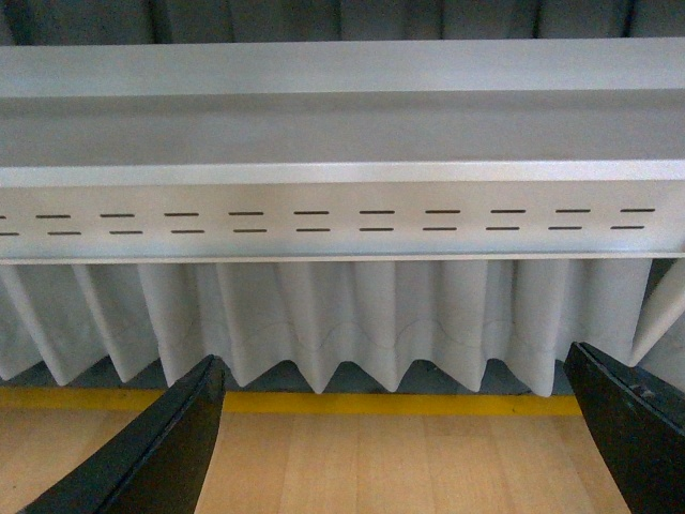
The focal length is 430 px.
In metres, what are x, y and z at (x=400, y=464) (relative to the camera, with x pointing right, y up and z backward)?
(0.098, -0.341, -0.716)

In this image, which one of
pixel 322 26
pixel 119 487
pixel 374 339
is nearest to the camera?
pixel 119 487

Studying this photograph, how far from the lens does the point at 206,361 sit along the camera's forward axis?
9.3 cm

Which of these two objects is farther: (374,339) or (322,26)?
(374,339)

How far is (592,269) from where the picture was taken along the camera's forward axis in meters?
0.681

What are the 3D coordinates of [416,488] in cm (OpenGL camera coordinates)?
(11.8, -36.3, -67.9)

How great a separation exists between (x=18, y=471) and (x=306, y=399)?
50.3 centimetres

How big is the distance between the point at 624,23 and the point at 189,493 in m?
0.741

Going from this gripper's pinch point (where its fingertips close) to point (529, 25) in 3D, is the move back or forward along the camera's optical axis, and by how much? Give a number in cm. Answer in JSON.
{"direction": "forward", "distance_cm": 47.9}

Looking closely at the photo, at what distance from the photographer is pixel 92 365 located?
87.8cm

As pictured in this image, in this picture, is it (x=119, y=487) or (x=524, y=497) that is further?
(x=524, y=497)

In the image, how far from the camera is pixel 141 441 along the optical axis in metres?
0.072

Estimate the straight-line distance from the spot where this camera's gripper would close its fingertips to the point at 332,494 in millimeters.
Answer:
669

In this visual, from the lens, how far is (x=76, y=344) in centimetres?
82.4

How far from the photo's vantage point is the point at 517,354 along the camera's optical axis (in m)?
0.752

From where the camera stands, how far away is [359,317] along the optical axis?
76.2 cm

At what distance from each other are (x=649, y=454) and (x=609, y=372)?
0.015 m

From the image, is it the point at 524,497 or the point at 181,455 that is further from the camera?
the point at 524,497

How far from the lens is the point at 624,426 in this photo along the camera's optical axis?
81mm

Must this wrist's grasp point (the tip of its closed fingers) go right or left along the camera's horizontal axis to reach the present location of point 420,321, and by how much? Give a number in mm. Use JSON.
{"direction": "right", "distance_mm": 131}

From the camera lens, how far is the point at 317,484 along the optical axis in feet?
2.254

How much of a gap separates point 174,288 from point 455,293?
48.2cm

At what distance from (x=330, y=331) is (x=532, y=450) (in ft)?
1.332

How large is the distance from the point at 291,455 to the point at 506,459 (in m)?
0.366

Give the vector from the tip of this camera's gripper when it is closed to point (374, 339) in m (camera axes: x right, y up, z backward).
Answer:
(0.047, -0.114, -0.646)

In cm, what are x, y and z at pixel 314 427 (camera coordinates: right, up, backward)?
(-5.3, -30.4, -77.9)

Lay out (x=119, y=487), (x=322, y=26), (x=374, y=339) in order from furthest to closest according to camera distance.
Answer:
(x=374, y=339), (x=322, y=26), (x=119, y=487)
